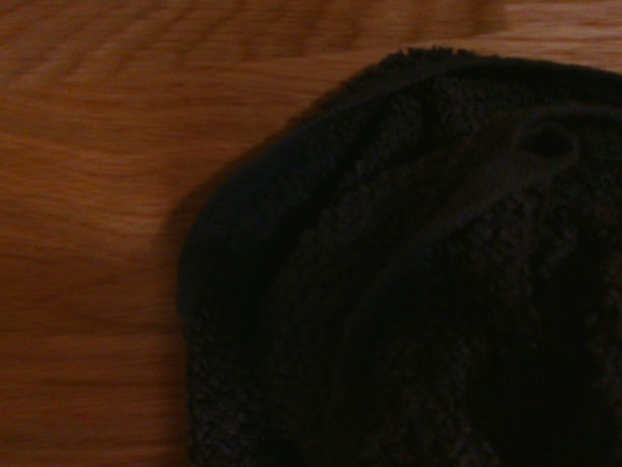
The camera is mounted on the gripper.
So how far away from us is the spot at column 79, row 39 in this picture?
17.2 centimetres
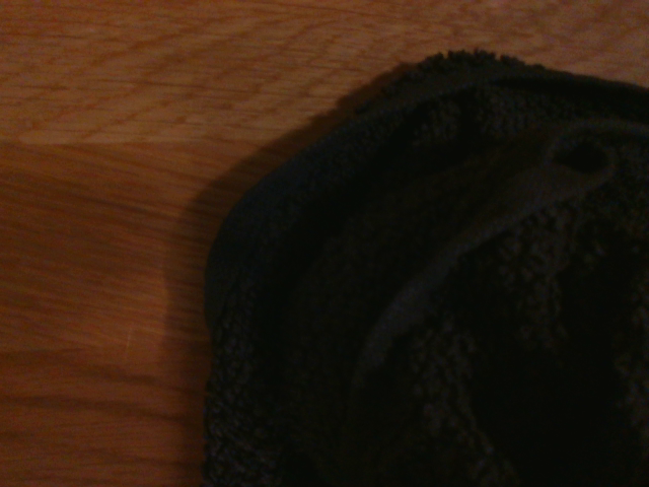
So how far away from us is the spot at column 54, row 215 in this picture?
15.7 centimetres
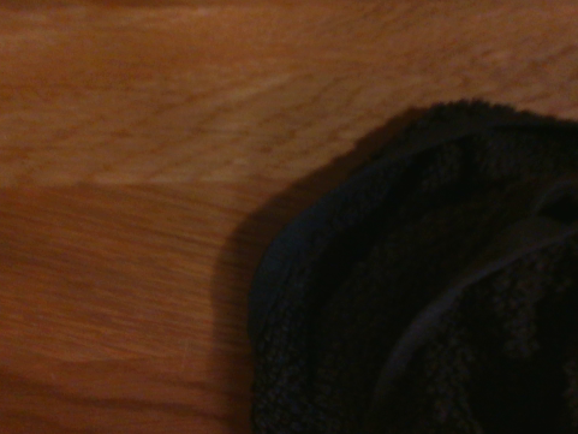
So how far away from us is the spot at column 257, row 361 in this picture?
21.1 centimetres
